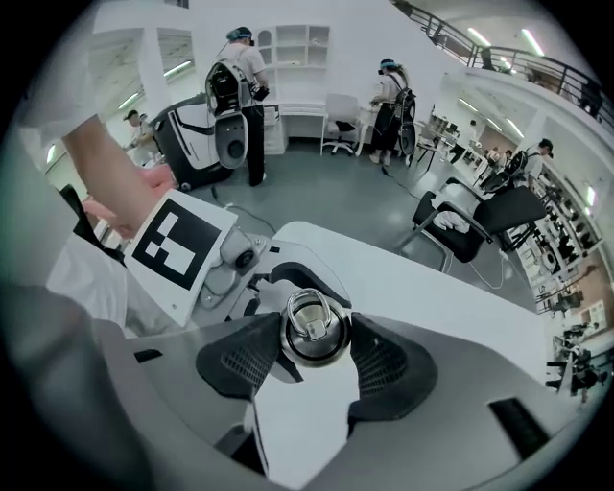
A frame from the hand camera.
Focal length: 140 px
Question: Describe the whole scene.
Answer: A wide fisheye view shows a bright indoor workspace with white walls and a grey-green floor, with a gripper holding a shiny metal object with a loop on top in the foreground. Several people are standing around the room, some wearing backpacks and headgear. Chairs, desks and shelves are spread around, and a railing runs along an upper level at the top right.

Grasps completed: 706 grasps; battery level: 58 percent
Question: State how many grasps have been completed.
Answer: 706 grasps have been completed.

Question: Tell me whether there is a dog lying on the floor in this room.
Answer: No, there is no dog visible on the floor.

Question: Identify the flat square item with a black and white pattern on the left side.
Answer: It is a fiducial marker, a printed square code used for tracking.

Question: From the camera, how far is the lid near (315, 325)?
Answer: 0.1 m

